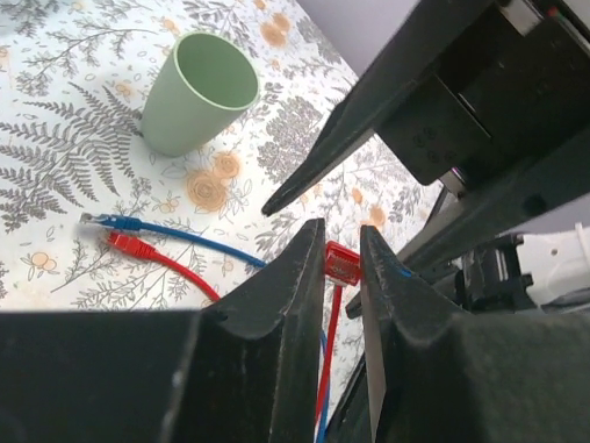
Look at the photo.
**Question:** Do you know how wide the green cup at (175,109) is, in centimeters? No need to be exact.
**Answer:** 7 centimeters

